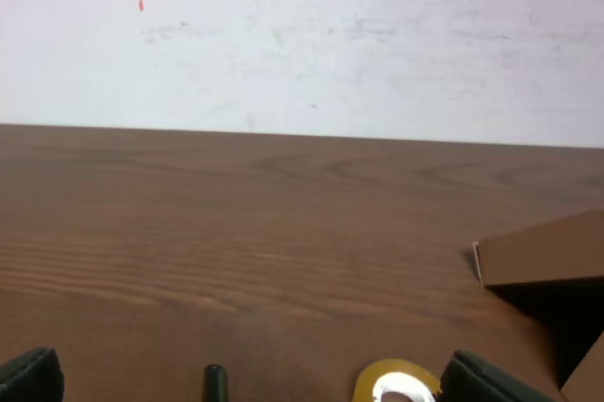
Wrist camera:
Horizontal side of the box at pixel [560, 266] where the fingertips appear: left
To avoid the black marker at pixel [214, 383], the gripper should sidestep right.
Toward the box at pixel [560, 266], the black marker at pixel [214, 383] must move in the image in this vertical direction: up.
